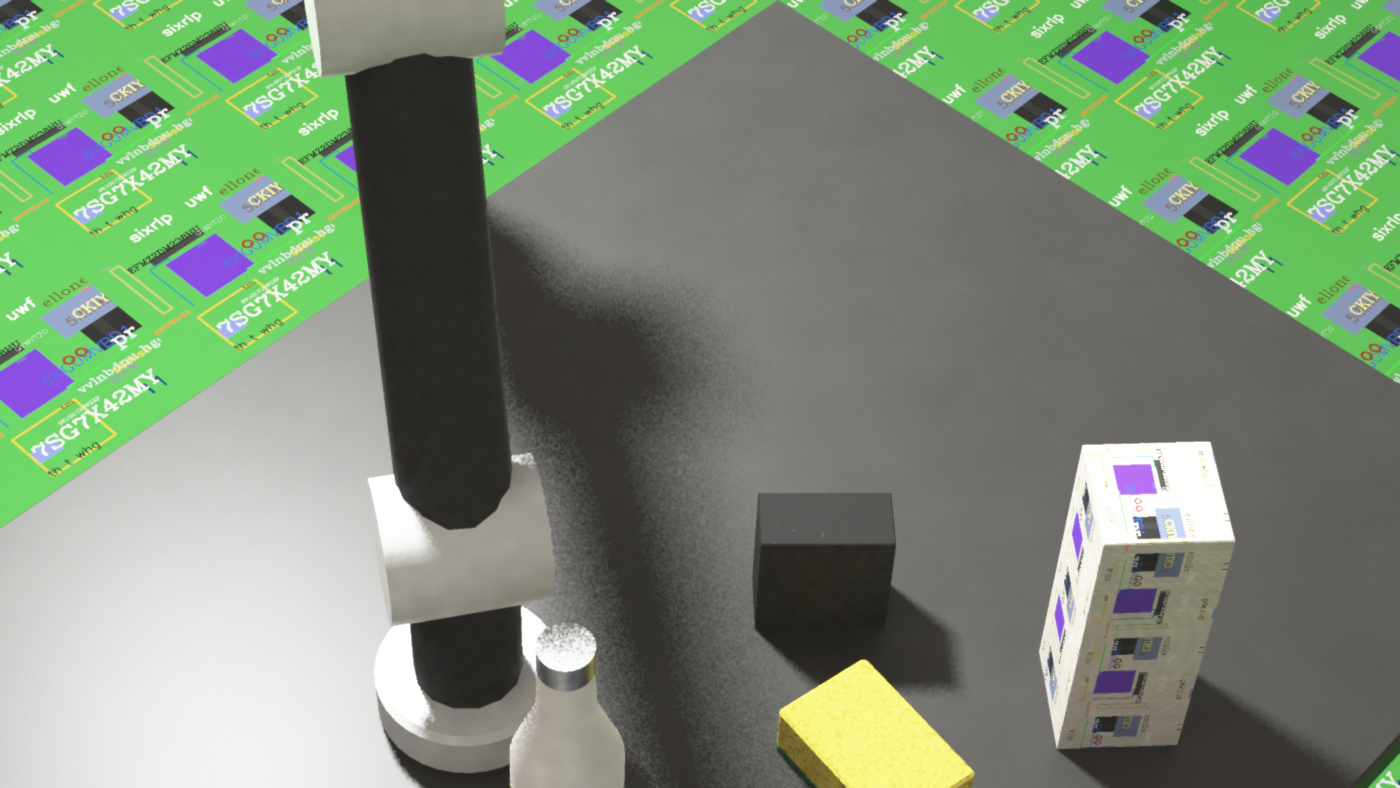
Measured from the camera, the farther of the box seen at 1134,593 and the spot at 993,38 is the spot at 993,38.
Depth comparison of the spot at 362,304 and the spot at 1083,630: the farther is the spot at 362,304.
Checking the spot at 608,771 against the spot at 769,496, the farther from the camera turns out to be the spot at 769,496.
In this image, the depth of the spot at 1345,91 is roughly 11 feet.
